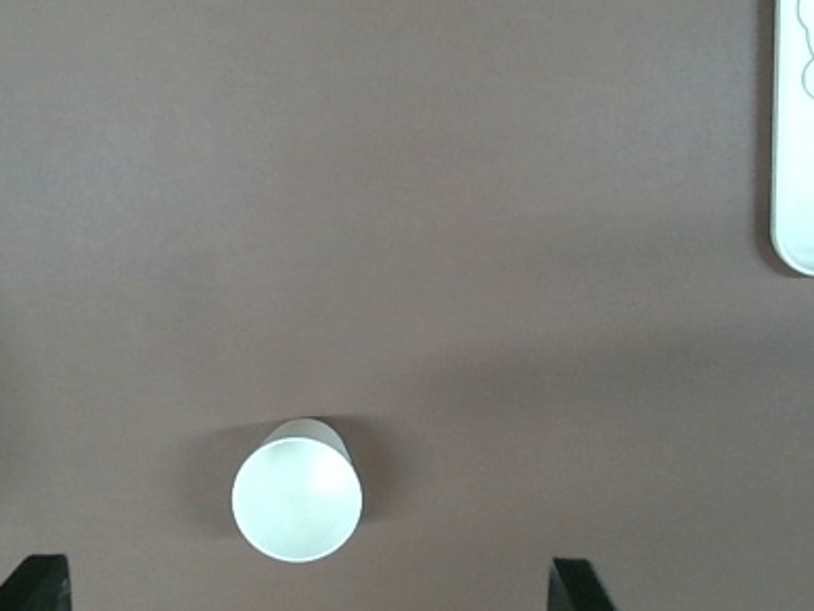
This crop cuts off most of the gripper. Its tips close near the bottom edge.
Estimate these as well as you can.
Does the white cup at [296, 490] lie on the left-hand or right-hand side of the gripper? Use a full sentence.

For alignment with the white cup at [296, 490], the direction of travel is left.

Is the white cup at [296, 490] still farther away than 60 centimeters along the line the tool tip is pointing? Write 1 for yes and 0 for no.

0

